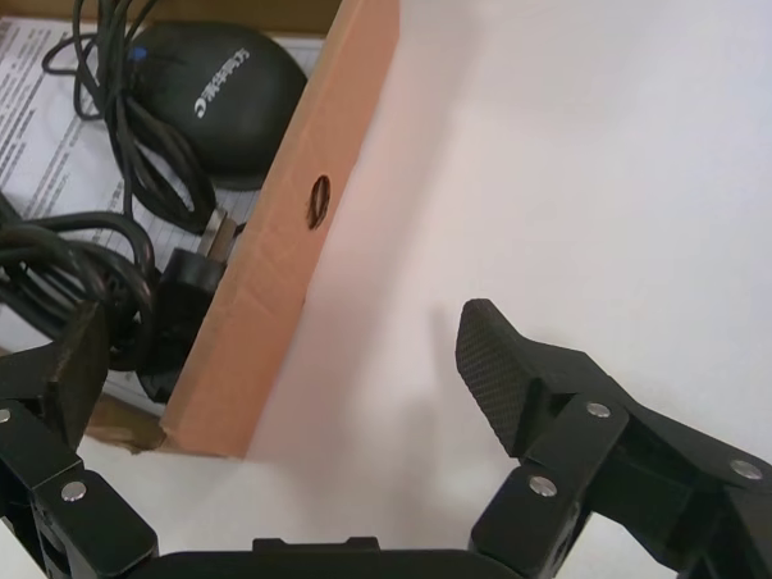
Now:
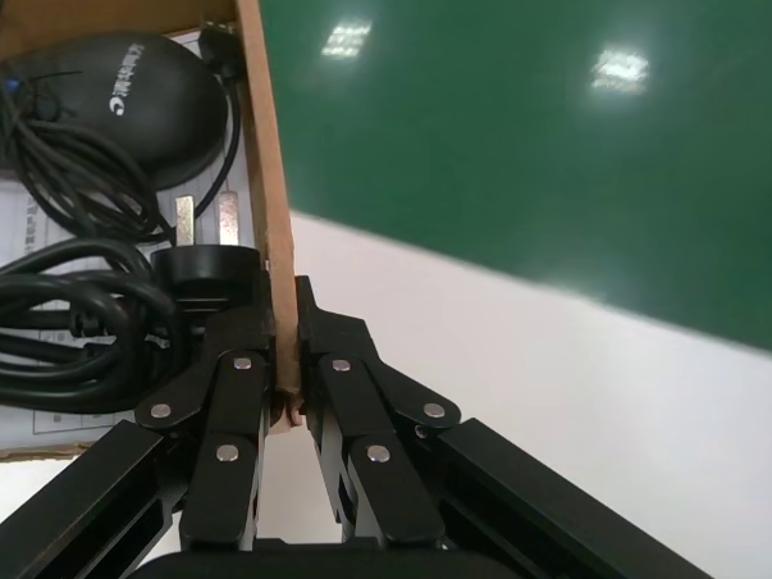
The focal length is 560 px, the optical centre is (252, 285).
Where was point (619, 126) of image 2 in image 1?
out of view
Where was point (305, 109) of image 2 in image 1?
out of view
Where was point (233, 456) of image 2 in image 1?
on the gripper
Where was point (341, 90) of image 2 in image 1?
out of view
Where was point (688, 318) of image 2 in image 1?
out of view
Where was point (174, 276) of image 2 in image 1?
moved
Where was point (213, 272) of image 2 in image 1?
moved
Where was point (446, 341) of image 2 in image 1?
out of view
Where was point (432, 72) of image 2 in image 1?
out of view
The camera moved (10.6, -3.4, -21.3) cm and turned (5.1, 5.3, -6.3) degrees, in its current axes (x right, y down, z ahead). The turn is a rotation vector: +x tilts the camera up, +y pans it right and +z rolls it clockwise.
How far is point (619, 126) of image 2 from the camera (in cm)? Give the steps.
Same point in image 1: out of view, so can't triangulate
Depth ≈ 38.4 cm
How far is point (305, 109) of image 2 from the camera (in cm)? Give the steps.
Same point in image 1: out of view, so can't triangulate
Depth ≈ 45.5 cm
